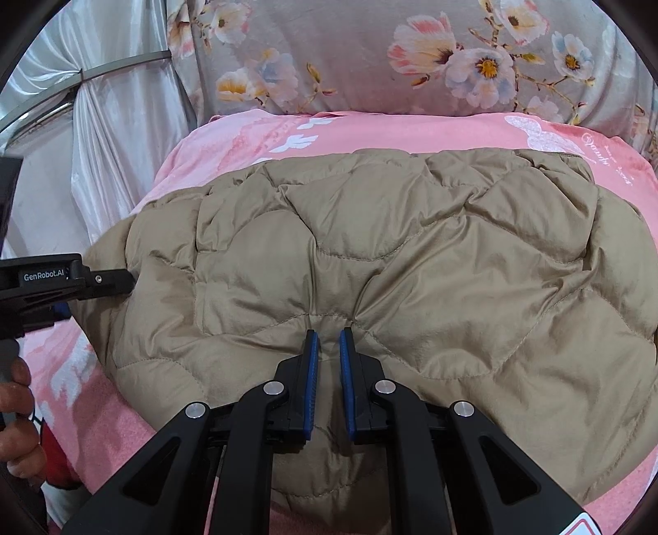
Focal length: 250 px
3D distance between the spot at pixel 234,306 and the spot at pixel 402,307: 3 inches.
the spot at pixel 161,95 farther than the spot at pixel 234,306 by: 15 inches.
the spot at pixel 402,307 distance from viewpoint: 4 inches.
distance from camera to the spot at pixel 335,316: 5 inches.
